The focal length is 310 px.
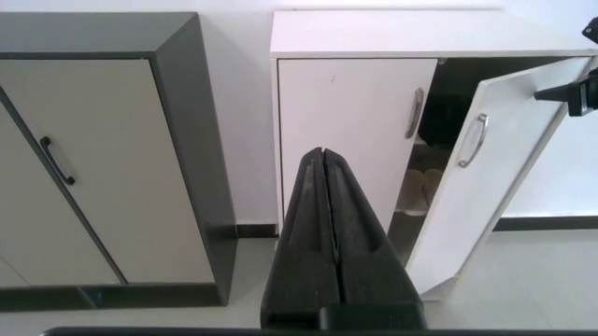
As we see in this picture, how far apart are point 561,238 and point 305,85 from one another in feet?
3.729

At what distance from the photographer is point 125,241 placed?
667mm

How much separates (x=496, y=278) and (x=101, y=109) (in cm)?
112.5

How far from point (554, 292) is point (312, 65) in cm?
103.3

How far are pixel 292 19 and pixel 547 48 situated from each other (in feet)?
1.328

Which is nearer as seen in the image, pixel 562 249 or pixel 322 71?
pixel 322 71

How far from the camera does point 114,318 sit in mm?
844

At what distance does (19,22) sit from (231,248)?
70.4cm

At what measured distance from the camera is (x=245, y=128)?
793mm

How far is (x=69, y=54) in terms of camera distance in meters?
0.415

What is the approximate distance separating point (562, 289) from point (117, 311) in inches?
52.12

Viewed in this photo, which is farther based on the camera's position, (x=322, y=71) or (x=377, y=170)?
(x=377, y=170)

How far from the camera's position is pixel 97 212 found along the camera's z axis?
0.607 meters

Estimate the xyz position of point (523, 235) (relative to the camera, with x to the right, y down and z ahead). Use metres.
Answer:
(0.783, 0.216, 1.051)

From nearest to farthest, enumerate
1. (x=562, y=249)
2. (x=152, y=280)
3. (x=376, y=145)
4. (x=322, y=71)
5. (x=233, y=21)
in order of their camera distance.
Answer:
(x=322, y=71), (x=376, y=145), (x=233, y=21), (x=152, y=280), (x=562, y=249)

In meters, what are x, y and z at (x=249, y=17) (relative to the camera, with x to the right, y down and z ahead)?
(-0.104, -0.325, 0.627)

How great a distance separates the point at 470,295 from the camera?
2.983ft

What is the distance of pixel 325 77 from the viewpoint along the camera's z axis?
44.5 cm

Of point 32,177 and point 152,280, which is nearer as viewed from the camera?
point 32,177

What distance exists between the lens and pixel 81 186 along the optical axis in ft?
1.842

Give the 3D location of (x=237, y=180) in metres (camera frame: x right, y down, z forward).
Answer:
(-0.182, 0.021, 0.906)

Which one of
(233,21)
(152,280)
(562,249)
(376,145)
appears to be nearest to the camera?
(376,145)

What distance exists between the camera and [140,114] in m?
0.474
